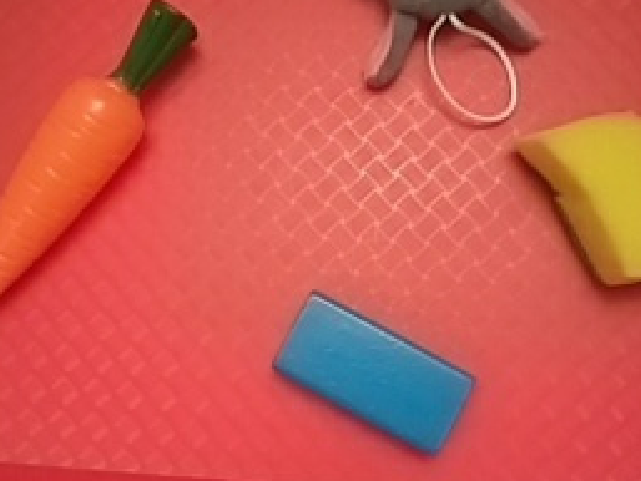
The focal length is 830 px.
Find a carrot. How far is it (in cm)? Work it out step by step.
Position in the image: (66, 165)
Endpoints: (30, 140), (103, 189)
Apparent size = sqrt((103 - 30)^2 + (189 - 140)^2) = 88 px
True size ≈ 2.8 cm
Distance from the camera = focal length * true size / apparent size = 830 * 2.8 / 88 = 26.4 cm
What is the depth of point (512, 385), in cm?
27.8
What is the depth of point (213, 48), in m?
0.293
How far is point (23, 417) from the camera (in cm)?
28.4
